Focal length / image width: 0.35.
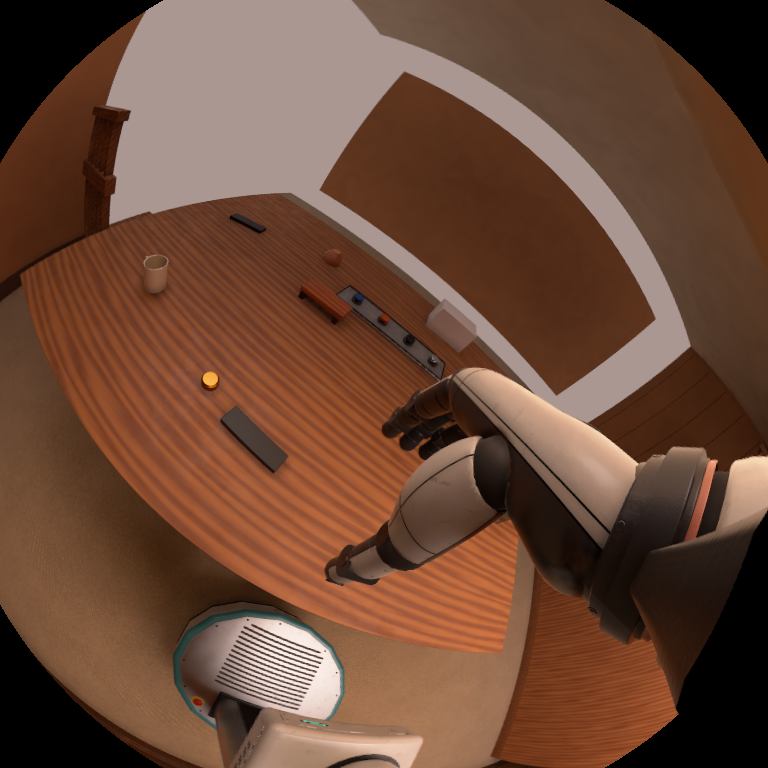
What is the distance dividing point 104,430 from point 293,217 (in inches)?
51.99

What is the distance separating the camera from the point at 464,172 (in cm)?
318.6

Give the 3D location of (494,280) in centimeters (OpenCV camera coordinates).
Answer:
(192.3, -180.1, 413.7)

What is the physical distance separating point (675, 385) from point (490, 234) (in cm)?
378.2

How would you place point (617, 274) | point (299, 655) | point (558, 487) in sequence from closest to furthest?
point (558, 487) → point (299, 655) → point (617, 274)

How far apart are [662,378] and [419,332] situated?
13.852 ft

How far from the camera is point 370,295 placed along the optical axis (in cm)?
112.7

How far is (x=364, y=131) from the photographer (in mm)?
3117

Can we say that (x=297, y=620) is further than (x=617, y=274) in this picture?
No

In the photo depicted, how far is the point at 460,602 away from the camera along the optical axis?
21.07 inches

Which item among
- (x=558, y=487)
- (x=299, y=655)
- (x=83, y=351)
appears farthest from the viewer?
(x=299, y=655)

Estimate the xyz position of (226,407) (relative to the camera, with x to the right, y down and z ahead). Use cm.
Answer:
(-34.7, 5.2, 51.6)

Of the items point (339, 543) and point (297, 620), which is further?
point (297, 620)

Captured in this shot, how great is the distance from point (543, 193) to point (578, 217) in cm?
70.6

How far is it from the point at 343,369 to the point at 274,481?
0.396m

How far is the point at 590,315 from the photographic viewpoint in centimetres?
377.4

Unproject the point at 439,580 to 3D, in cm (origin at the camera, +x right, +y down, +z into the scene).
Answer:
(14.4, 51.0, 55.2)

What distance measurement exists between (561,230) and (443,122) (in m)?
2.602

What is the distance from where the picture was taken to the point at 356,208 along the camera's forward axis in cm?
408.6

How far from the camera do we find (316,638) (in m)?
0.629

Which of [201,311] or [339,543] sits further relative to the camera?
[201,311]

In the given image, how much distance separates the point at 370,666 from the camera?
0.785 meters

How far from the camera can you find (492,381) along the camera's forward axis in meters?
0.129
